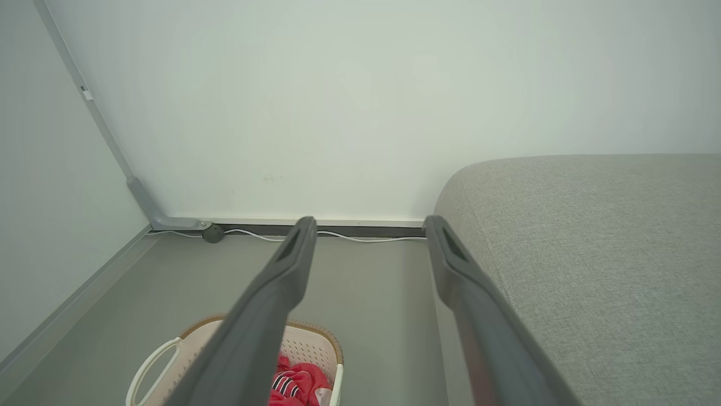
Input: What's the depth of the basket seen at [316, 347] in this frame? Tell me briefly.
Output: Approximately 42.7cm.
Input: Is point [560, 175] further away from the camera than point [283, 83]? (Y/N)
Output: N
Input: Depth of point [453, 373] from the viewer? Tell me briefly.
Output: Depth: 33.7cm.
Input: Need to know if point [655, 182] is further from the camera than point [144, 108]. (Y/N)
Output: N
Input: Distance, the basket seen at [316, 347] to point [508, 170]? Tell me briefly.
Output: 39.7cm
Input: Depth estimate for point [508, 170], please. Tell me briefly.
Output: That's 41.4cm.
Input: What is the distance between the camera and point [498, 84]? Tell me briefly.
Output: The camera is 52.9cm from point [498, 84].
Input: If you stretched a string from point [655, 182] straight to point [144, 108], how long would it be? Tell me briefly.
Output: Approximately 93.4cm.
